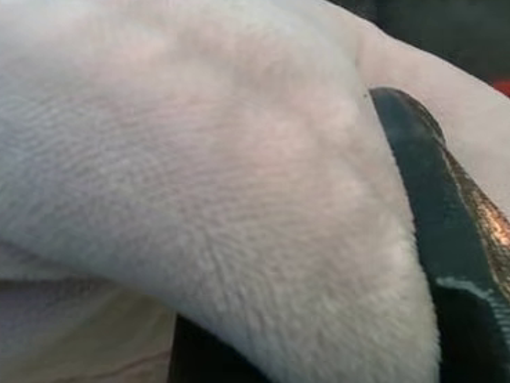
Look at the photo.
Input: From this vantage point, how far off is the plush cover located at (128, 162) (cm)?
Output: Maybe 5.5 centimetres.
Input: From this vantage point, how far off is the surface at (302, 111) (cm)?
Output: Maybe 6.0 centimetres.
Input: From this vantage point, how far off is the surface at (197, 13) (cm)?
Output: Maybe 6.4 centimetres.
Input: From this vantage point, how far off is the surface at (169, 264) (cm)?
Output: Maybe 5.6 centimetres.
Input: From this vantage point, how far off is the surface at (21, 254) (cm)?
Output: Maybe 6.2 centimetres.
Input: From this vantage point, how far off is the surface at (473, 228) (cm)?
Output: Maybe 6.0 centimetres.
